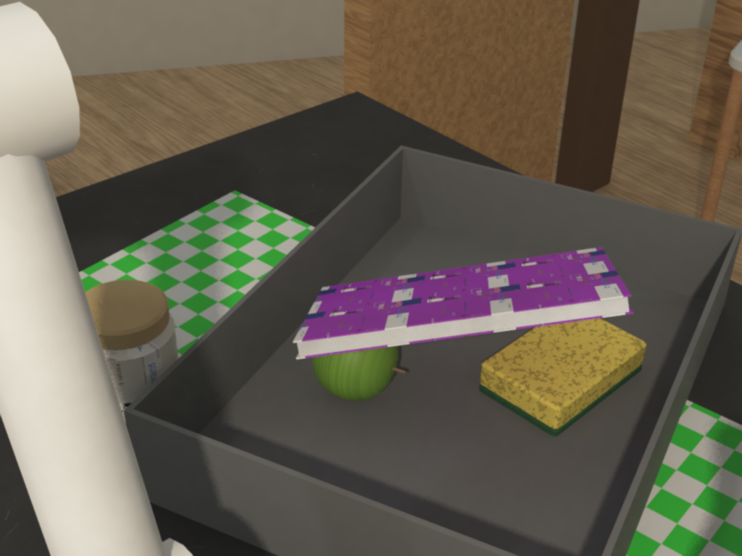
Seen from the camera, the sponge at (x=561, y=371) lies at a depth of 76.7 cm.
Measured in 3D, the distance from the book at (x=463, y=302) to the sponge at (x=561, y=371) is 12.2 cm.
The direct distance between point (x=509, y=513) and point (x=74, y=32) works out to 252.6 cm.
